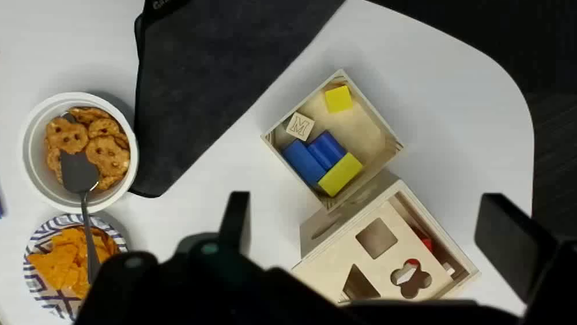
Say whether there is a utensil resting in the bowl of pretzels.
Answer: Yes, there is one.
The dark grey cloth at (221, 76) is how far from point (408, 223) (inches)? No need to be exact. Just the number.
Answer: 13
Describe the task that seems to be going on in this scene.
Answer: Blocks seem to be getting sorted into or out of a shape-sorter box.
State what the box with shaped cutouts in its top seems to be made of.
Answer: It seems to be made of light-coloured wood.
